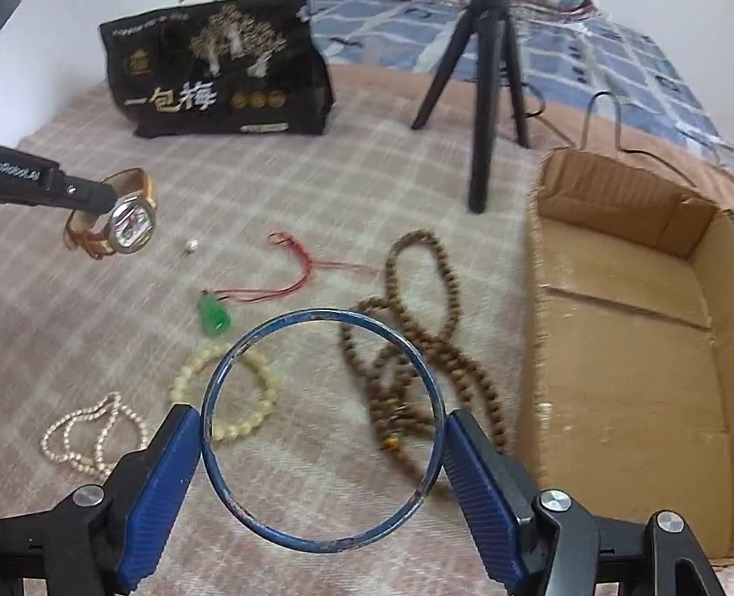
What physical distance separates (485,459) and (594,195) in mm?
275

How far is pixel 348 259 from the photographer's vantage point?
0.287 m

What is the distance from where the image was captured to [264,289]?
27.0 cm

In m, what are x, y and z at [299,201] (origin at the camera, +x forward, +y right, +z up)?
(0.327, -0.052, 0.075)

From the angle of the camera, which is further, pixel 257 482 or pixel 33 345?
pixel 33 345

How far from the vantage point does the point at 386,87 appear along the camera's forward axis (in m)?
0.472

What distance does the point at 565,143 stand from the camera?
0.404m

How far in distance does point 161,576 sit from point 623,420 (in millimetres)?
252

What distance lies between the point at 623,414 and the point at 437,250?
0.160 m

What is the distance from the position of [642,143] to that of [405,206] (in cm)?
34.3

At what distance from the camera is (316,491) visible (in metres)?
0.190

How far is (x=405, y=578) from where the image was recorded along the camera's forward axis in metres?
0.163

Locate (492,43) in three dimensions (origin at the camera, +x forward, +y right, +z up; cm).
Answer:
(27.3, 10.0, 19.0)

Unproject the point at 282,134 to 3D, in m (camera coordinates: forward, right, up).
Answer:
(0.400, -0.081, 0.162)

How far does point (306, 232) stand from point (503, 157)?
0.207 m

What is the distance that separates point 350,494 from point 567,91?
623 millimetres

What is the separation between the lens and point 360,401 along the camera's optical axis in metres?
0.221

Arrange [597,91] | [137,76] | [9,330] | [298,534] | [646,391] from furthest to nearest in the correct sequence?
[597,91], [137,76], [9,330], [646,391], [298,534]

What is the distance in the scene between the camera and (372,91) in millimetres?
465

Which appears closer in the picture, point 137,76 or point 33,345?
point 33,345

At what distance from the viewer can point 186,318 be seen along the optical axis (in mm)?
253

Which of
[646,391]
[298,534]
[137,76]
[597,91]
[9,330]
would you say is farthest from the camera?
[597,91]

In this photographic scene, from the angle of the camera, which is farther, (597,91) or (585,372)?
(597,91)
